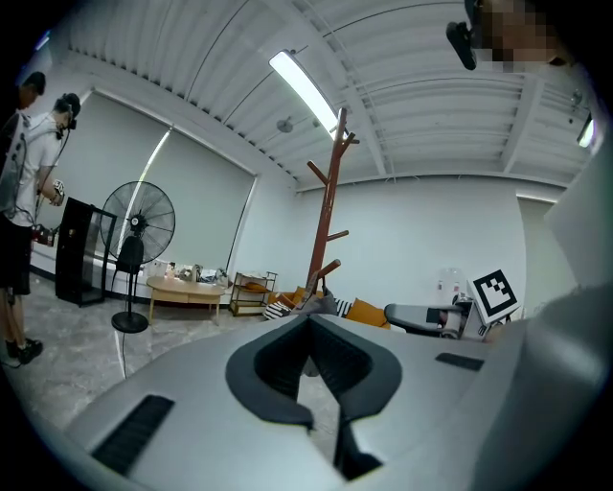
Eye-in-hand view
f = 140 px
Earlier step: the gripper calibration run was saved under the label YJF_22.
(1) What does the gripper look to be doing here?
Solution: It seems to be lined up with the brown wooden coat rack, maybe to hang something on it or take something off.
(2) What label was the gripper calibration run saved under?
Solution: It was saved under the label YJF_22.
(3) What is the depth value of the stand at x=326, y=222?
Solution: 1.3 feet
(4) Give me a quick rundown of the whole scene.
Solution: It's a wide fisheye view of a white-walled room with a ribbed ceiling and a brown coat rack beyond the gripper. On the left are two people, a black cabinet, a black floor fan and a light wood table with items on it. A black and white square marker is on the right.
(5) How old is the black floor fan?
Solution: I can't tell the fan's age from a photo.
